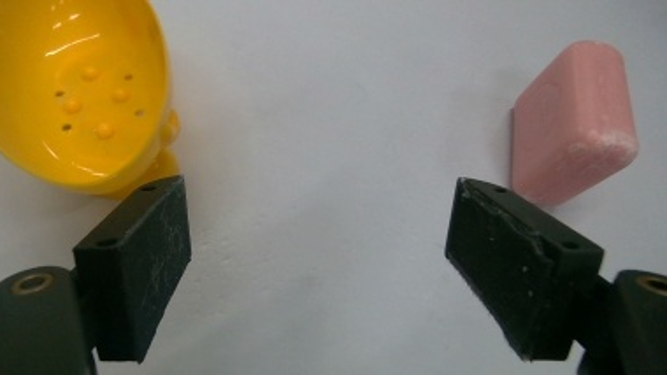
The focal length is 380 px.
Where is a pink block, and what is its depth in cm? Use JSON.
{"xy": [574, 144], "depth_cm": 17.0}
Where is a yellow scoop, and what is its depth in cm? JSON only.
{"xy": [65, 67], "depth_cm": 18.2}
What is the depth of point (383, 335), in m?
0.169
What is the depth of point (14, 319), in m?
0.062
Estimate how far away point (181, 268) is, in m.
0.105
